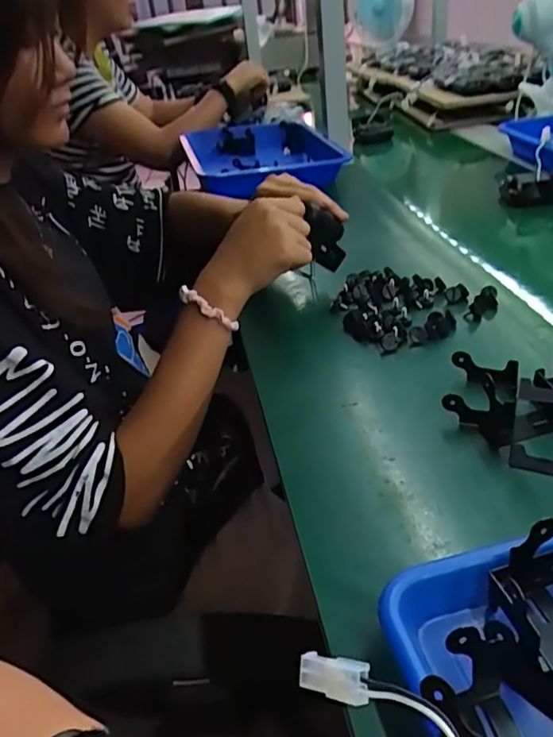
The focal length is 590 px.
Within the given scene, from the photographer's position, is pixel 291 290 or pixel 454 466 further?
pixel 291 290

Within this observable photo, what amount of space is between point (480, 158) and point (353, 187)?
0.416m

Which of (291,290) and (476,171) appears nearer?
(291,290)

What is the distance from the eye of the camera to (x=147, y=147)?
149.4 cm

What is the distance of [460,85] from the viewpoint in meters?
1.246

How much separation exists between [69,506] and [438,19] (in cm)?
185.0

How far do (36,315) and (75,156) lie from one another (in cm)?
94.9

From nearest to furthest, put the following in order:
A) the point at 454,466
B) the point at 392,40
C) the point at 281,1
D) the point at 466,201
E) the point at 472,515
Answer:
1. the point at 472,515
2. the point at 454,466
3. the point at 466,201
4. the point at 392,40
5. the point at 281,1

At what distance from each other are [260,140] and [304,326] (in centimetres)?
67.9

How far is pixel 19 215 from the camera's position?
2.104 ft

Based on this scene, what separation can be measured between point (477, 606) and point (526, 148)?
95.0 cm

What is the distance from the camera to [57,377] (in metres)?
0.542

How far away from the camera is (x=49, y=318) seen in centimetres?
60.9

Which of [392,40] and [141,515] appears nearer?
[141,515]

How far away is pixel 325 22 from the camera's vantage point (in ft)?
3.215

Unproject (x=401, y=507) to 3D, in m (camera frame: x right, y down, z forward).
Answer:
(0.085, 0.094, 0.401)

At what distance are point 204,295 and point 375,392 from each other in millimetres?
189

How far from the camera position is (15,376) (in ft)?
1.733

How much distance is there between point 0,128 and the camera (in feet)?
2.204

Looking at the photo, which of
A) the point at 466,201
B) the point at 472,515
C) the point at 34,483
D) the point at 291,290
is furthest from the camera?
the point at 466,201

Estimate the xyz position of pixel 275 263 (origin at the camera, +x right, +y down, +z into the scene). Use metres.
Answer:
(-0.001, -0.099, 0.556)

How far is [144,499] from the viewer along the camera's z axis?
0.558 metres

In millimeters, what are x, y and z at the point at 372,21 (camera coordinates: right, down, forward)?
(287, -1040, 1775)
